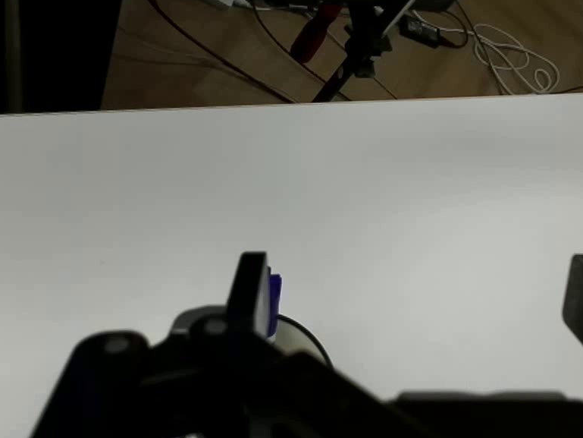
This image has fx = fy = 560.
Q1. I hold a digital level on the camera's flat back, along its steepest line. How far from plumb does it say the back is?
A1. 58°

